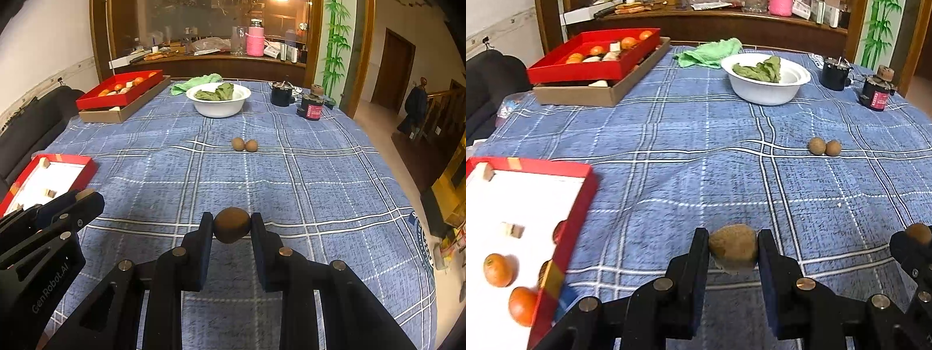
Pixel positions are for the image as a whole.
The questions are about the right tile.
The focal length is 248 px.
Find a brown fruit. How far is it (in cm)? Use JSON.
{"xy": [733, 246], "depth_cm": 11.3}
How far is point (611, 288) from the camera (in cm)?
17.0
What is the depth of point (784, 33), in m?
0.710
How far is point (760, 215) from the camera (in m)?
0.236
